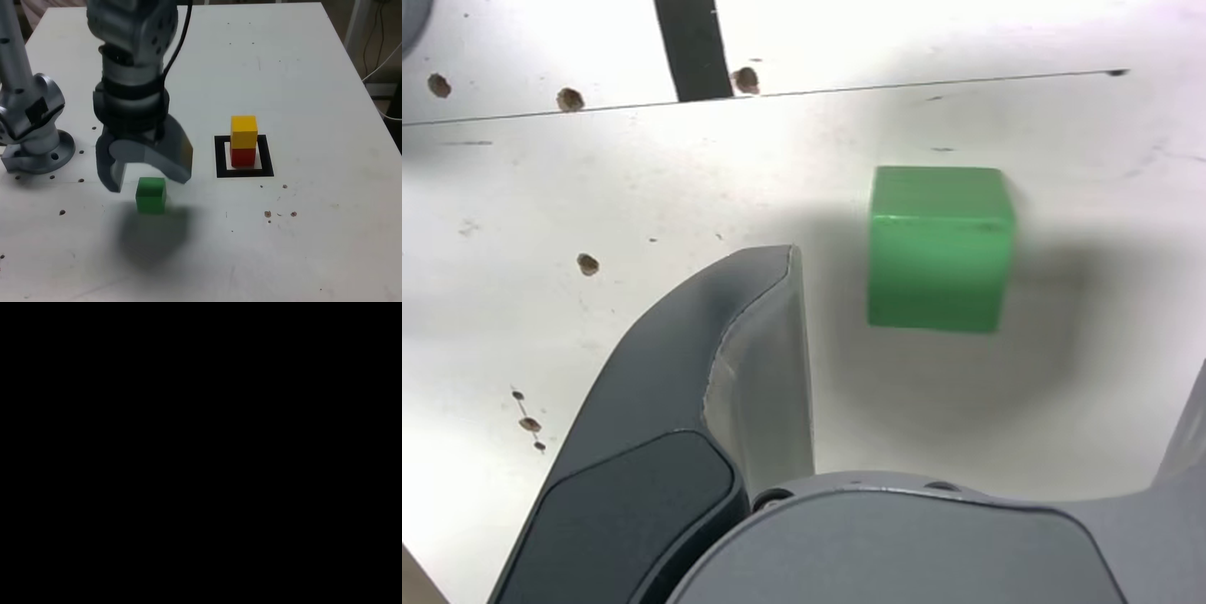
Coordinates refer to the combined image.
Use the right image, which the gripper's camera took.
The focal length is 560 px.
Q1. In the actual world, the spot at column 590, row 546 is how far from the green cube seen at column 941, row 250 in inches?
A1. About 4.8 inches.

Q2. Estimate the camera's range to the green cube seen at column 941, row 250. Give it in inches.
A2. About 6.2 inches.

Q3. Is it the case that the spot at column 590, row 546 is closer to the camera than the spot at column 446, row 580? Write 1 for yes and 0 for no.
A3. 1

Q4. Depth order question: does the spot at column 1186, row 57 come after the spot at column 652, row 152 going away from the camera? Write 1 for yes and 0 for no.
A4. 0

Q5. Now find how far the spot at column 446, row 580 is from the spot at column 652, row 152. Give it in inches.
A5. About 15.8 inches.

